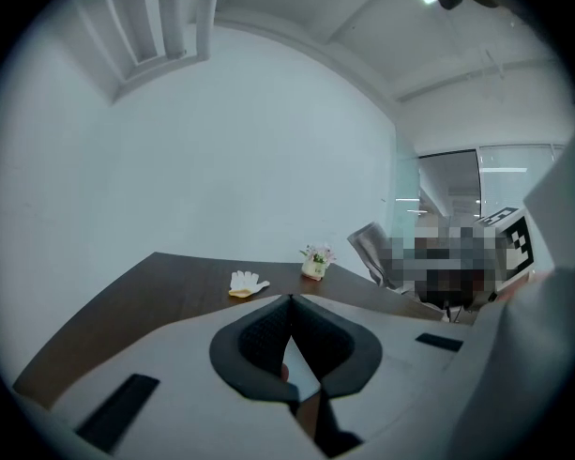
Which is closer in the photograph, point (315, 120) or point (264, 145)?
point (264, 145)

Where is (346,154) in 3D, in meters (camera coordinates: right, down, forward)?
(0.512, -0.658, 1.090)

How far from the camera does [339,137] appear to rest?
3.416 ft

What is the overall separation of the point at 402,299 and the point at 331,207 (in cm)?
77.7

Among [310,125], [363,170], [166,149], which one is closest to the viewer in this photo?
[166,149]

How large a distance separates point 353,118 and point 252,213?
4.377ft

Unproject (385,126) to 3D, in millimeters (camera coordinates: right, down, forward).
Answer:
(1269, -1342, 1354)

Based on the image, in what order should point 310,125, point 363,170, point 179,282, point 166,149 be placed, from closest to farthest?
point 179,282
point 166,149
point 310,125
point 363,170

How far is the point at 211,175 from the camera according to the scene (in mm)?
707

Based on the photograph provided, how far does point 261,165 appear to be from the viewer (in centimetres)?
81.4

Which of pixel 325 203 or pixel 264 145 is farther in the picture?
pixel 325 203

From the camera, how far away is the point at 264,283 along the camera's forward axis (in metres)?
0.569

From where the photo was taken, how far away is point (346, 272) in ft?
2.997

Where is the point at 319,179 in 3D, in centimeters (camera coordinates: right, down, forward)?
(23.5, -37.1, 99.7)

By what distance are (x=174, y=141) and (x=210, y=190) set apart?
1.210 feet

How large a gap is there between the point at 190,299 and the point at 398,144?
8.480ft

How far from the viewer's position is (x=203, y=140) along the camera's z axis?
0.660 metres

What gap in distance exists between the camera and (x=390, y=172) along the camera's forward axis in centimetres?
141.7

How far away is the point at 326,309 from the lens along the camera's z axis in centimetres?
8.7

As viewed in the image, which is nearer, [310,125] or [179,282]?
[179,282]

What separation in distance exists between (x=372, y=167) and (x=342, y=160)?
0.456 metres

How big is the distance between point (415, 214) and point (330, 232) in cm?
183.4

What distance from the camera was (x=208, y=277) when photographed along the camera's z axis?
533 mm
